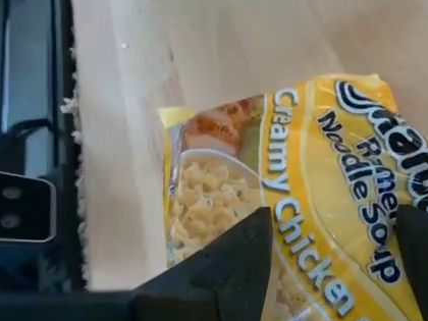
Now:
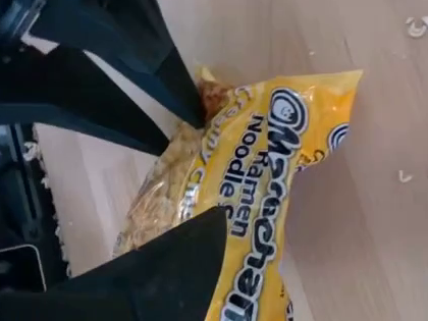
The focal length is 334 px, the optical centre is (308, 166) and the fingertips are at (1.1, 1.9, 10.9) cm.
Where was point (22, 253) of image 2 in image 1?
[35, 185]
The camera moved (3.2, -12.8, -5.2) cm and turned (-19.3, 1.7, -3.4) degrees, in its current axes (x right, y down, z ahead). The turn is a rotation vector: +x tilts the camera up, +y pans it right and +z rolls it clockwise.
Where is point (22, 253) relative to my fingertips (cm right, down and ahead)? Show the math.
Match in image 1: (35, 185)
Lens distortion: small
Without the rotation = (35, 185) rotated by (19.3, -1.7, 3.4) degrees = (7, 51)
Disparity in y = 51 - 253 = -202 px
Pixels from centre = 51 - 166 = -115 px
Depth = (focal length * move down - pixels from centre * move ahead) / disparity = (334 * (-12.8) - (-115) * (-5.2)) / (-202) = (-4275.2 - 598) / (-202) = -4873.2 / (-202) = 24.1 cm
Right of the camera: about -20.9 cm
Down from the camera: about 6.4 cm
From the fingertips = (right, down, depth) - fingertips = (-20.9, 6.4, 24.1) - (1.1, 1.9, 10.9) = (-22.0, 4.5, 13.2) cm
Would the fingertips close on that exact spot? no
